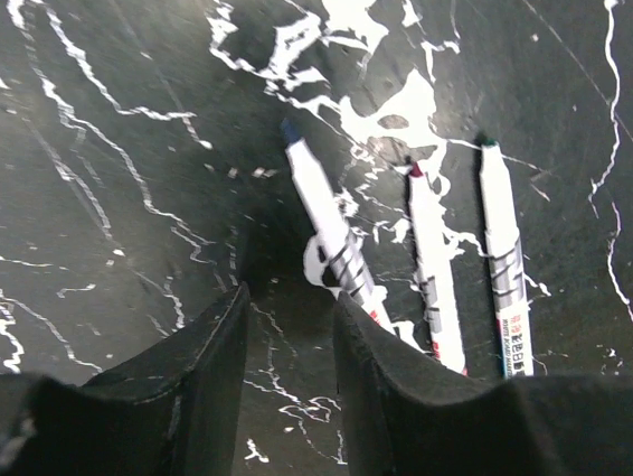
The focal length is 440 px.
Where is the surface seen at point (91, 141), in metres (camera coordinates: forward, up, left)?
(0.126, 0.028, 0.066)

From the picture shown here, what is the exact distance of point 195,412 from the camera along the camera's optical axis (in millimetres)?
73

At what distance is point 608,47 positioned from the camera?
0.127 meters

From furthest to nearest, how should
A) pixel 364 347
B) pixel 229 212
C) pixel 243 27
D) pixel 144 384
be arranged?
pixel 229 212 → pixel 243 27 → pixel 364 347 → pixel 144 384

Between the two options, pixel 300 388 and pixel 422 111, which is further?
pixel 300 388

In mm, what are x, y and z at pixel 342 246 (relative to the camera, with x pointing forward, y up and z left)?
(147, -3, -9)

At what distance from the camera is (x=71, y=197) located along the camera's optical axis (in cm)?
13.2

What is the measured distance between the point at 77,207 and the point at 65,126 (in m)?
0.025

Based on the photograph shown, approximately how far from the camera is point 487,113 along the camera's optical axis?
0.132m

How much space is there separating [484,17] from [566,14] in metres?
0.023

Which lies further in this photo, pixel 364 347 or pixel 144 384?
pixel 364 347

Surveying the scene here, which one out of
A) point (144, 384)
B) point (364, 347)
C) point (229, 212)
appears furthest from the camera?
point (229, 212)

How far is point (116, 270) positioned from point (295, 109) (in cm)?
8.0

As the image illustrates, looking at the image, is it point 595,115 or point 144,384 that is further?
point 595,115

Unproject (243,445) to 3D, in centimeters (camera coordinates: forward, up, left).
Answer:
(18.5, -8.8, 3.1)

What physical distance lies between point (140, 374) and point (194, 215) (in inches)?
2.78

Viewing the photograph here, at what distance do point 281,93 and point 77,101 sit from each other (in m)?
0.058

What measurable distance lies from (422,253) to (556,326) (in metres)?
0.067

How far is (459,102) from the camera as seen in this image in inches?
5.12

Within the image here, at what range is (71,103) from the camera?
0.121m

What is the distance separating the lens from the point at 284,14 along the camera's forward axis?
0.116 meters

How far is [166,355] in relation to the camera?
8.4 cm

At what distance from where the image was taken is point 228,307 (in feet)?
0.392
